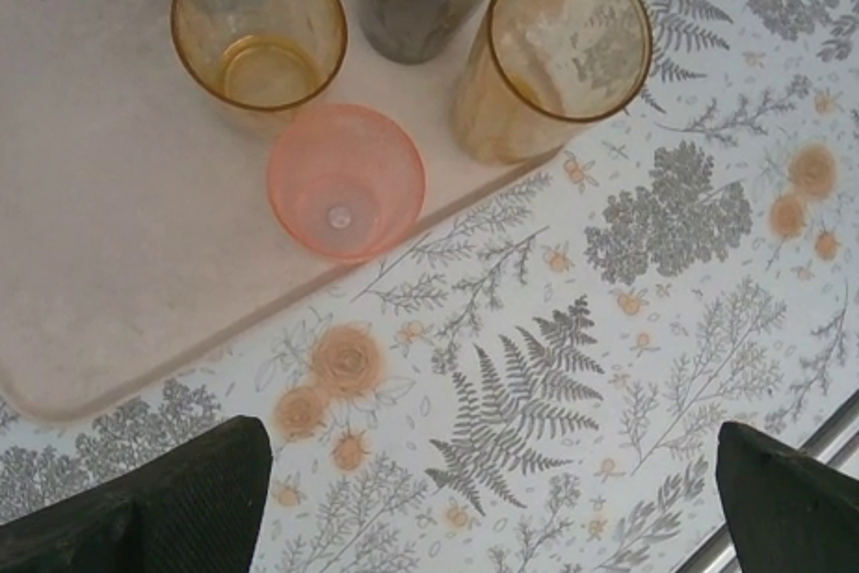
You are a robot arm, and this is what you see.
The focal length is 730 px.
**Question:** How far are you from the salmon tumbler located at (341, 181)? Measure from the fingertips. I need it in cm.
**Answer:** 33.0 centimeters.

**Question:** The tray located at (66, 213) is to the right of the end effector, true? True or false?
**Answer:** False.

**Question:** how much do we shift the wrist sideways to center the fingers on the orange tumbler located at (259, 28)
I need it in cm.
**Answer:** 13.9 centimeters to the left.

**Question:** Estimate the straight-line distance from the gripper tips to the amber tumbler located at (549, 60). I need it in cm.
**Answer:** 32.1 centimeters.

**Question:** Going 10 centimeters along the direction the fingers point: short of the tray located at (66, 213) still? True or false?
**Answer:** True.

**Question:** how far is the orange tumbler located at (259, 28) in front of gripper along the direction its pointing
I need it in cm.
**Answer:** 33.7 centimeters.

